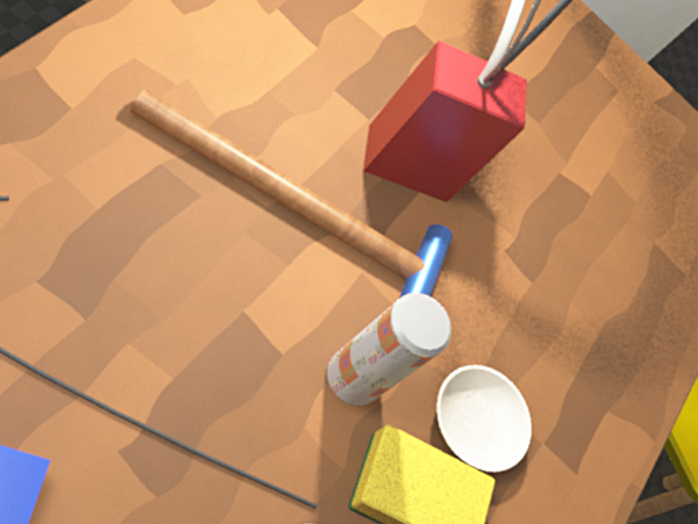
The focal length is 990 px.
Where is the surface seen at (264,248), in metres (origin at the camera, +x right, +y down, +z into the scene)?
(-0.076, -0.012, 0.899)

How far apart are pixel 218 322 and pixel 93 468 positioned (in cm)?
16.2

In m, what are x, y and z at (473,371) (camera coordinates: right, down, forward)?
(0.115, 0.101, 0.914)

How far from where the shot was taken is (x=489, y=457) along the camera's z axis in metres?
0.895

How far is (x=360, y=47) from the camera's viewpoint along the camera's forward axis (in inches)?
41.62

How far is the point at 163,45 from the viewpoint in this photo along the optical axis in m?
0.949

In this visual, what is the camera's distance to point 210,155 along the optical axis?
2.947 ft

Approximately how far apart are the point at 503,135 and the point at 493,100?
0.036 m

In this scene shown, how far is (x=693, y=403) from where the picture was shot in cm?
159.9

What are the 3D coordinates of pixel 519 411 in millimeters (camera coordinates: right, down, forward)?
(159, 139, 919)

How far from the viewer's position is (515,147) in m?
1.093

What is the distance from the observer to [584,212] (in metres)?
1.096

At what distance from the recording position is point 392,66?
1066 millimetres

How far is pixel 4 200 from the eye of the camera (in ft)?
2.664

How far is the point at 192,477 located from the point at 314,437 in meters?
0.112

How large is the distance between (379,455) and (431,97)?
0.315m
